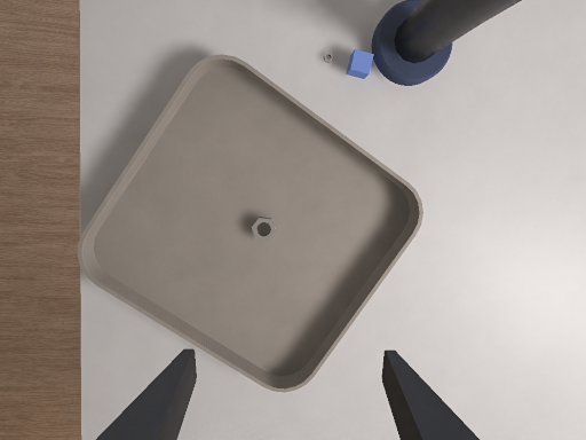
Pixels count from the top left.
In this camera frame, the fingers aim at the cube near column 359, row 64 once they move up.
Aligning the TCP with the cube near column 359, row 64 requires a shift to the right.
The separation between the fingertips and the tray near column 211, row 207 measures 32 centimeters.
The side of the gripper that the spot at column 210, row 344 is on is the left.
